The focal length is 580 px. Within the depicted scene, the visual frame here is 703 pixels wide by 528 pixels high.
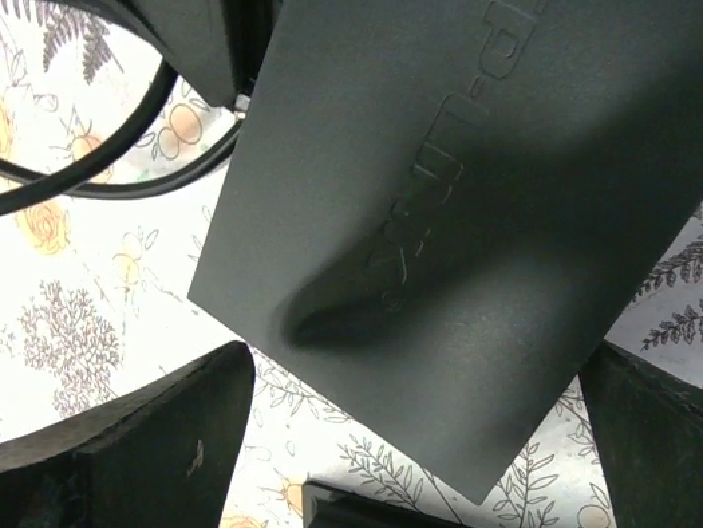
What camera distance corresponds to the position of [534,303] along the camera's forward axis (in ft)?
0.405

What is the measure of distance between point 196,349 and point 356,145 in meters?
0.111

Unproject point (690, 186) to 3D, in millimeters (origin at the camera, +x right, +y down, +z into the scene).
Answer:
(64, -15, 103)

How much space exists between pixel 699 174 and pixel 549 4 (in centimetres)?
4.3

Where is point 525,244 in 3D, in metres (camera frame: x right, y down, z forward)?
(0.038, -0.004, 0.121)

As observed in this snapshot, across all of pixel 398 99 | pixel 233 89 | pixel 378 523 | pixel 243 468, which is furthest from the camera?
pixel 243 468

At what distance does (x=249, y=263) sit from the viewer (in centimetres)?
15.8

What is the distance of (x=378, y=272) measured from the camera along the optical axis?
5.51 inches

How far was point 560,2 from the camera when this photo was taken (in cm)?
10.7

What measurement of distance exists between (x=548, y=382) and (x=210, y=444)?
0.074 meters

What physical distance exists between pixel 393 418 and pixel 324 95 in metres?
0.081

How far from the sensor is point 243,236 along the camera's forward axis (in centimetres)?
15.6

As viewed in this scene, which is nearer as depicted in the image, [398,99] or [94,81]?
[398,99]

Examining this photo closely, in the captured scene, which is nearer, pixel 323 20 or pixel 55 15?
pixel 323 20

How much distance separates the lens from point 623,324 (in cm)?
13.9

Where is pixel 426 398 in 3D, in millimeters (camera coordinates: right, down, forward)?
(19, 34, 143)

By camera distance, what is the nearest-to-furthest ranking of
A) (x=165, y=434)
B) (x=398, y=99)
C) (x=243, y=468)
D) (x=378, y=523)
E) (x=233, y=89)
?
(x=165, y=434) < (x=398, y=99) < (x=233, y=89) < (x=378, y=523) < (x=243, y=468)

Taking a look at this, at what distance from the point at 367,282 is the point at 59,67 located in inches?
5.44

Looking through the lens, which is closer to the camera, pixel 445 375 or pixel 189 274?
pixel 445 375

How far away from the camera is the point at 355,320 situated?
0.481 ft

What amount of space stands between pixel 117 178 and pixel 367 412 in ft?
0.396

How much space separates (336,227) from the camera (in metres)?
0.142

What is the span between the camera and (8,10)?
0.691ft
